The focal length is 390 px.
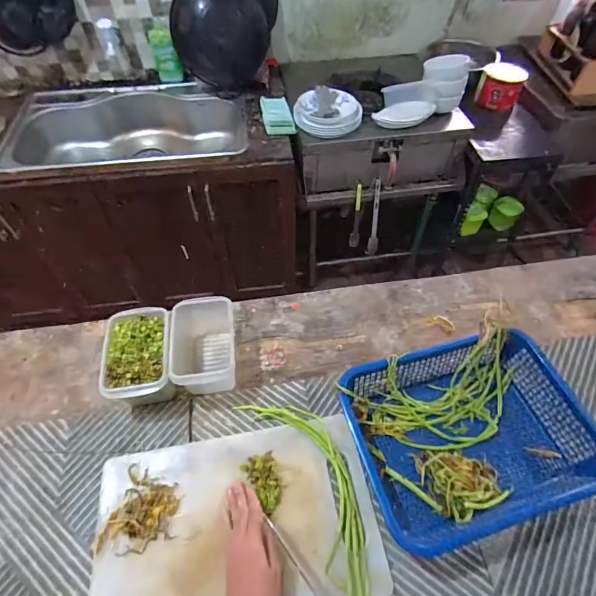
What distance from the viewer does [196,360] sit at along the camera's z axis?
2.391ft

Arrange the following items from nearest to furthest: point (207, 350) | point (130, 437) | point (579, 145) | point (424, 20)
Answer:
point (130, 437) < point (207, 350) < point (579, 145) < point (424, 20)

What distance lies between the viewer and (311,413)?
0.66 m

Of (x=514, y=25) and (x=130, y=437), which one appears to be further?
(x=514, y=25)

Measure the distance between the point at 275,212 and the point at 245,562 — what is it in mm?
1204

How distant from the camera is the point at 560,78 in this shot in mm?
1355

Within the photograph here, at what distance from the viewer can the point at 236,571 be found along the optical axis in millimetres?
493

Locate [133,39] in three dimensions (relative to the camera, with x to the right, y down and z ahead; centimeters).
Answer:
(-61.7, -97.1, 145.7)

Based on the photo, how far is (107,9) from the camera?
138.4 centimetres

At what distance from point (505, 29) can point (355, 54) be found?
59.9cm

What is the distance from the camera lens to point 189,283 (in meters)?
1.59

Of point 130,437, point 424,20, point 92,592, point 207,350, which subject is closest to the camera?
point 92,592

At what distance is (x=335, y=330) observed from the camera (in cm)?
76.5

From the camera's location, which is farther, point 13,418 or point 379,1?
point 379,1

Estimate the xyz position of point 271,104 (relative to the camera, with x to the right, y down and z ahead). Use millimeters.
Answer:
(-99, -717, 1438)

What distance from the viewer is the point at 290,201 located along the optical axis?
4.859 feet

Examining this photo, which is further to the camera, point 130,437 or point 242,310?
point 242,310

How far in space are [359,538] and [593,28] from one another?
164.1 cm

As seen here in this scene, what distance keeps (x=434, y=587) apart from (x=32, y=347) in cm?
80.2

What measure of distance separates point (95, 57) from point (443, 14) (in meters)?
1.36

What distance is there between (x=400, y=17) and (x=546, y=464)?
63.75 inches

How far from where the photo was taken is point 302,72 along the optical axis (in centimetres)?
163.8

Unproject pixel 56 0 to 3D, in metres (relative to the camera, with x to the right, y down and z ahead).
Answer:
(-0.803, -0.990, 1.293)
